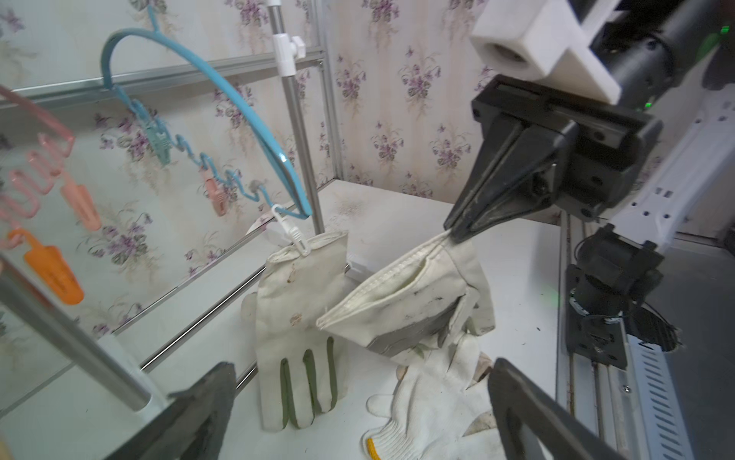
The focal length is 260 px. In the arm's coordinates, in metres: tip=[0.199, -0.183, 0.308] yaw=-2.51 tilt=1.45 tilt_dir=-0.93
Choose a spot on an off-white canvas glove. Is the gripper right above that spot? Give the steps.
Off-white canvas glove: pixel (302, 369)
Where the gripper would land: below the image
Offset right in the image ≈ -0.106 m
Offset up in the image ≈ 0.146 m
Image right, in the arm's axes = (cos(yaw), sin(yaw)) = (cos(-2.51), sin(-2.51)) = (-0.807, -0.590)
Image up, in the arm's axes = (-sin(yaw), cos(yaw)) = (0.590, -0.807)
Move = offset right × image right + offset up × image up = -0.106 × (-0.807, -0.590) + 0.146 × (0.590, -0.807) = (0.172, -0.055) m
Target = tip + move = (0.199, -0.183) + (0.172, -0.055) = (0.371, -0.238) m
Distance to move = √(0.172² + (-0.055)²) = 0.181 m
Lined up (within 0.02 m)? 0.181 ≥ 0.02, so no
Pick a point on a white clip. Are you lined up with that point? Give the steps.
White clip: pixel (304, 246)
Where the gripper would land: below the image
Offset right in the image ≈ -0.081 m
Offset up in the image ≈ 0.203 m
Image right, in the arm's axes = (cos(yaw), sin(yaw)) = (cos(-2.51), sin(-2.51)) = (-0.807, -0.590)
Image up, in the arm's axes = (-sin(yaw), cos(yaw)) = (0.590, -0.807)
Move = offset right × image right + offset up × image up = -0.081 × (-0.807, -0.590) + 0.203 × (0.590, -0.807) = (0.185, -0.116) m
Target = tip + move = (0.199, -0.183) + (0.185, -0.116) = (0.384, -0.299) m
Distance to move = √(0.185² + (-0.116)²) = 0.218 m
Lined up (within 0.02 m)? 0.218 ≥ 0.02, so no
